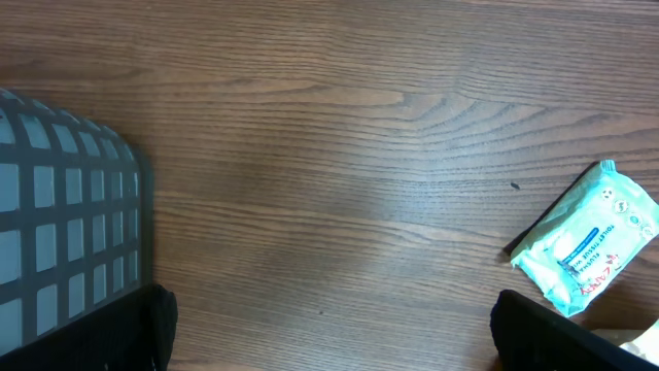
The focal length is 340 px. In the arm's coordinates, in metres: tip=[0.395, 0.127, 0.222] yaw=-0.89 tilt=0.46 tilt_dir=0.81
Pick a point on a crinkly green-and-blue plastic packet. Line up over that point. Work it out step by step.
Crinkly green-and-blue plastic packet: pixel (593, 232)
Going straight down, the gripper lands at: (345, 221)
Gap right in the image ~ 0.211 m
Gap up in the image ~ -0.003 m
Image right, in the arm's axes = (cos(yaw), sin(yaw)) = (cos(-0.89), sin(-0.89)) = (0.629, -0.777)
Image up, in the arm's axes = (-sin(yaw), cos(yaw)) = (0.777, 0.629)
Move = gap right * image right + gap up * image up = 0.211 * (0.629, -0.777) + (-0.003) * (0.777, 0.629) = (0.130, -0.166) m
Goal = tip + move = (0.395, 0.127) + (0.130, -0.166) = (0.525, -0.039) m
Distance to move = sqrt(0.130**2 + (-0.166)**2) = 0.211 m
Already lined up (within 0.02 m)? 0.211 >= 0.02, so no
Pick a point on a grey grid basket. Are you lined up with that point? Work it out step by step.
Grey grid basket: pixel (72, 169)
Going straight down, the gripper lands at: (345, 221)
Gap right in the image ~ -0.174 m
Gap up in the image ~ 0.044 m
Image right, in the arm's axes = (cos(yaw), sin(yaw)) = (cos(-0.89), sin(-0.89)) = (0.629, -0.777)
Image up, in the arm's axes = (-sin(yaw), cos(yaw)) = (0.777, 0.629)
Move = gap right * image right + gap up * image up = -0.174 * (0.629, -0.777) + 0.044 * (0.777, 0.629) = (-0.075, 0.163) m
Goal = tip + move = (0.395, 0.127) + (-0.075, 0.163) = (0.320, 0.290) m
Distance to move = sqrt((-0.075)**2 + 0.163**2) = 0.179 m
Lined up (within 0.02 m)? 0.179 >= 0.02, so no
